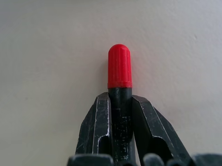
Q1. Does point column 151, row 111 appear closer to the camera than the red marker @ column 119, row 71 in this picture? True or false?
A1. True

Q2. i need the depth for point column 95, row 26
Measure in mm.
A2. 116

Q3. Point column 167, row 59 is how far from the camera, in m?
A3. 0.109

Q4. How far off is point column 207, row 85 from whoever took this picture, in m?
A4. 0.107

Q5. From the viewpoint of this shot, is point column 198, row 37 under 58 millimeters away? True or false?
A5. False

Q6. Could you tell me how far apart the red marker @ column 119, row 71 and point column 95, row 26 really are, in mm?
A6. 51

